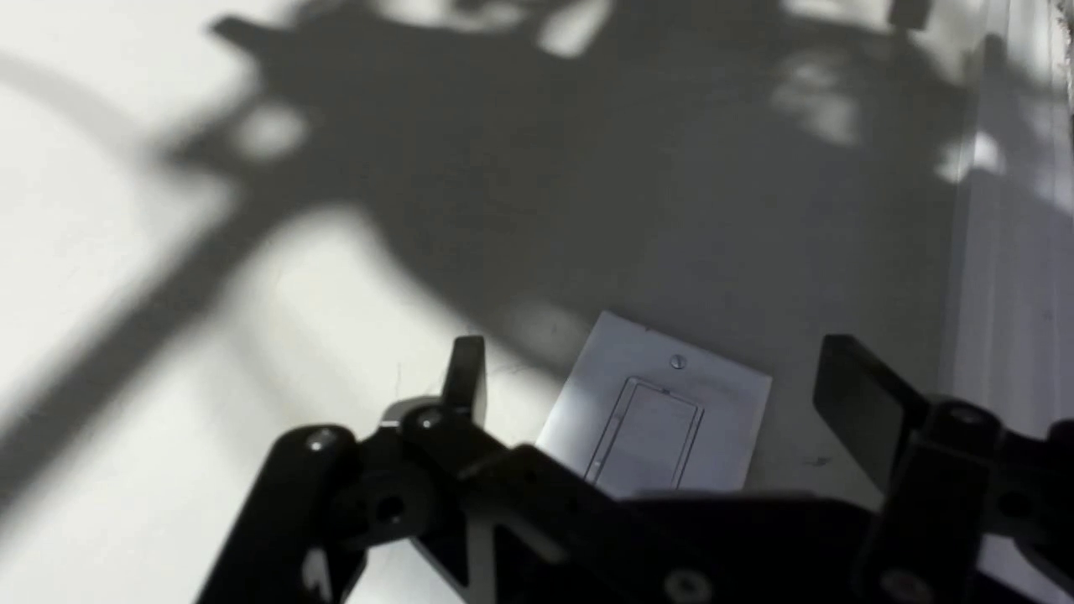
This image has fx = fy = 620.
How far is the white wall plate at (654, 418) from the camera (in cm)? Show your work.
Actual size: about 8.0 cm
Edge pixels: (565, 386), (750, 459)
Apparent size = sqrt((750 - 565)^2 + (459 - 386)^2) = 199 px
Depth = focal length * actual size / apparent size = 620 * 8.0 / 199 = 24.9 cm
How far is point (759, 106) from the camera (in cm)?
38.7
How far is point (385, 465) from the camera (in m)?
0.111
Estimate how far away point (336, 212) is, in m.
0.320
